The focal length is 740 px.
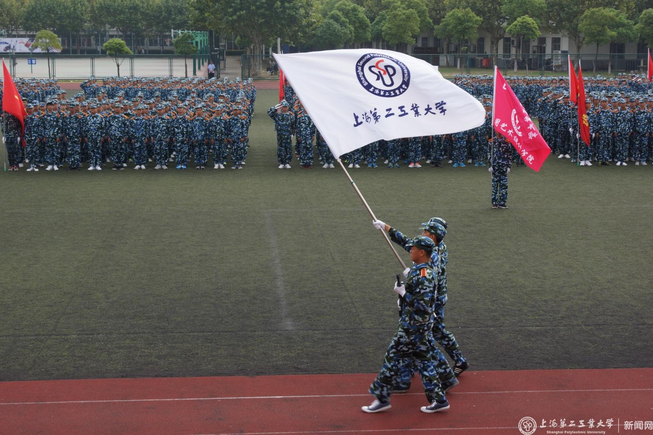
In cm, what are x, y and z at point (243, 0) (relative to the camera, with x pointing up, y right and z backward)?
(1487, -567, -5103)

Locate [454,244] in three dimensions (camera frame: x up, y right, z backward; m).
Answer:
(-0.43, 2.01, -11.74)

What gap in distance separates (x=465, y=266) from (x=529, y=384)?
381 centimetres

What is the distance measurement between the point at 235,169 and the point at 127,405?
1272cm

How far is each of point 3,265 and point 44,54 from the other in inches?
1869

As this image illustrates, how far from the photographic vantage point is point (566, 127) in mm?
20688

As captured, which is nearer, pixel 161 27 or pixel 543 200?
pixel 543 200

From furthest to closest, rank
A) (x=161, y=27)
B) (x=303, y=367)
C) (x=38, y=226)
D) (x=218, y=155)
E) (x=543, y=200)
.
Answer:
(x=161, y=27)
(x=218, y=155)
(x=543, y=200)
(x=38, y=226)
(x=303, y=367)

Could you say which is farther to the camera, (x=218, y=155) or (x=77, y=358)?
(x=218, y=155)

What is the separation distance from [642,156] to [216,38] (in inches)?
2157

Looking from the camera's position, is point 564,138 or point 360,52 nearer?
point 360,52

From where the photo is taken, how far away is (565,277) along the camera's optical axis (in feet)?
33.1

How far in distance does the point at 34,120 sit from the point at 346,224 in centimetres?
956

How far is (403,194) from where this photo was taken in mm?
15578

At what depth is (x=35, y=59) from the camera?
180 ft

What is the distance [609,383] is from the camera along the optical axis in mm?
6867

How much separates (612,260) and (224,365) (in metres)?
6.30

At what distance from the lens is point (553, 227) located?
42.3ft

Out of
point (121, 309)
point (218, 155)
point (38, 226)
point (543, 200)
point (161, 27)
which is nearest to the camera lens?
point (121, 309)

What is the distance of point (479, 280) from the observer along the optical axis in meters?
9.94

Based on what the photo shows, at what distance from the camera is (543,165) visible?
19.8m

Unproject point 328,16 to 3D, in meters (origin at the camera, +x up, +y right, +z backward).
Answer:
(17.69, 0.16, -65.50)

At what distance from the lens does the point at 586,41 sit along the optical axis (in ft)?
191
